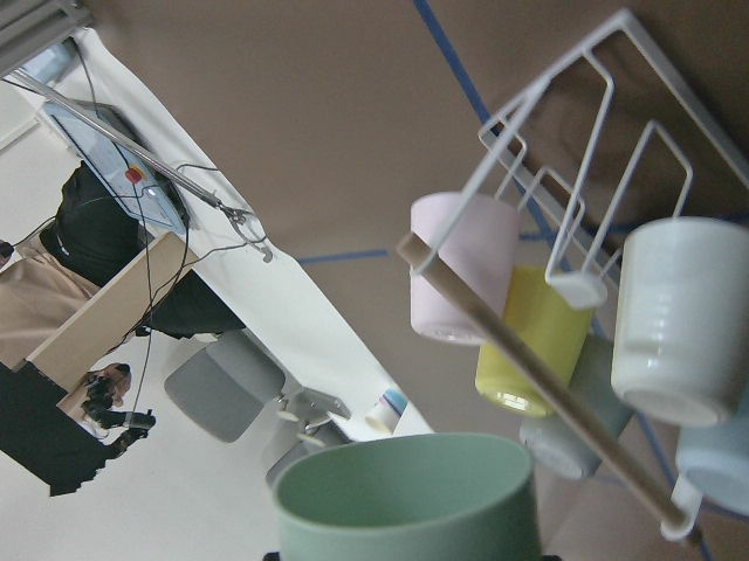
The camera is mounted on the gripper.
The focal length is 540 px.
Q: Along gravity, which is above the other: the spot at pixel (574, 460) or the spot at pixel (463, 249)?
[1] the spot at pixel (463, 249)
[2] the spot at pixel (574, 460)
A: [2]
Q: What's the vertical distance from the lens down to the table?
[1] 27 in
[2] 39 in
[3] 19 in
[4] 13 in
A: [4]
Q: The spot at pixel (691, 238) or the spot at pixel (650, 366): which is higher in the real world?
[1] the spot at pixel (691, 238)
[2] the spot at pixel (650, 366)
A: [2]
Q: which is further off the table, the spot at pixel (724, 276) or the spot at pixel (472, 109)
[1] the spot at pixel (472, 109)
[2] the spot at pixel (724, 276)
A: [2]
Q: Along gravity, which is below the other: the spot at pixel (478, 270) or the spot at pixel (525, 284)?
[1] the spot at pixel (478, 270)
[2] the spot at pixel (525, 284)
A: [2]
